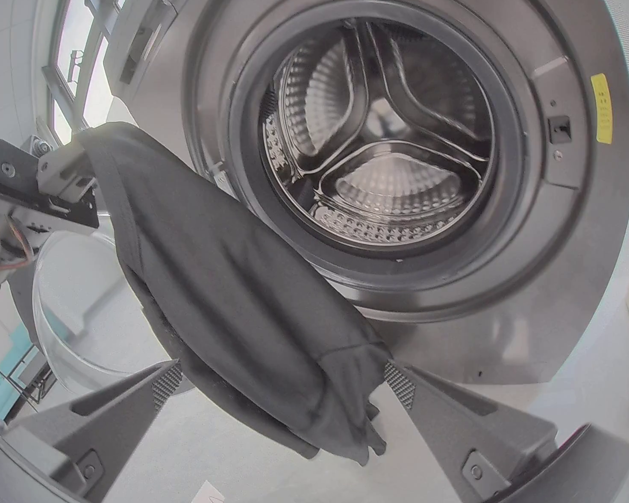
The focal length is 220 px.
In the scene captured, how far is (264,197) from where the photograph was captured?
1.023 feet

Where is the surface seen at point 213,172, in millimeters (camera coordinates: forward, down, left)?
(295, -120, 148)

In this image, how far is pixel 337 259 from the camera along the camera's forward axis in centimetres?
33.9

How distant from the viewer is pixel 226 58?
0.176 meters

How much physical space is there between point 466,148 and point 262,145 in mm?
400

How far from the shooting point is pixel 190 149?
0.271m

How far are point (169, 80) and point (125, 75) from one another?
105 millimetres

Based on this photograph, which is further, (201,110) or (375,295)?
(375,295)

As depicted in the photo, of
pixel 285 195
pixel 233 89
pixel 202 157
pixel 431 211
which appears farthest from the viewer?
pixel 431 211

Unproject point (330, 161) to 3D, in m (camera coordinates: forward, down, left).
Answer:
(0.528, -0.222, -0.042)

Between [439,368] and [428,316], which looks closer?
[428,316]

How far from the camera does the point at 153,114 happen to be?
0.245 meters

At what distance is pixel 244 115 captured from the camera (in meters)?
0.222

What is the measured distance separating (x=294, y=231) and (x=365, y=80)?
1.082ft

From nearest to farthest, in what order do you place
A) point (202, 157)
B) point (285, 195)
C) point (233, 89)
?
point (233, 89)
point (202, 157)
point (285, 195)

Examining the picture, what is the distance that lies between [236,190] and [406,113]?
0.356 meters

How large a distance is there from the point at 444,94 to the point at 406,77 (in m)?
0.079

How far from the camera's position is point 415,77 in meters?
0.338

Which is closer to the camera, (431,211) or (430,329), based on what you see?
(430,329)

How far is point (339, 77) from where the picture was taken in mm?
391

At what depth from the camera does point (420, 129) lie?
15.57 inches

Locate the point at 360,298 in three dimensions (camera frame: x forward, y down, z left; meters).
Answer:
(0.348, 0.074, -0.072)

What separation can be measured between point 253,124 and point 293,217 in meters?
0.156
